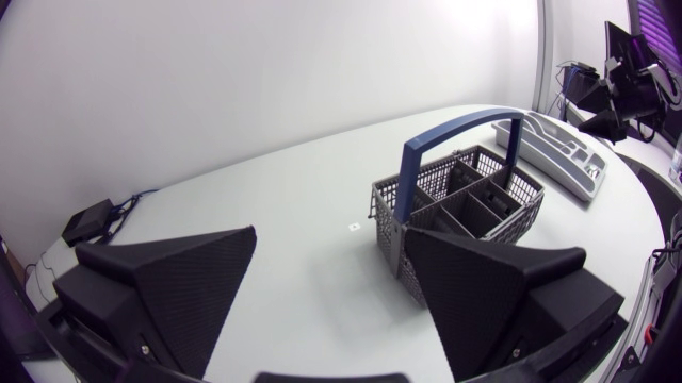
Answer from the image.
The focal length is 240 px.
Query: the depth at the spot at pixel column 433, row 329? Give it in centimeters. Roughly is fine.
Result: 24 cm.
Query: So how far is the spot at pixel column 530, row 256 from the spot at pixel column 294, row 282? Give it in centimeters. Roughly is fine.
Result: 34 cm.
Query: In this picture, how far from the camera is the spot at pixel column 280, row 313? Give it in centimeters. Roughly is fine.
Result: 29 cm.
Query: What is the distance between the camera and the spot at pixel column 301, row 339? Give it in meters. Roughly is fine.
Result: 0.25 m.
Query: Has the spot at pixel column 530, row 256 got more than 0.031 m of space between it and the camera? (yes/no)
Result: Yes.
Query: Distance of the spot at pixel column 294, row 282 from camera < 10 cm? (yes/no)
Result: No.
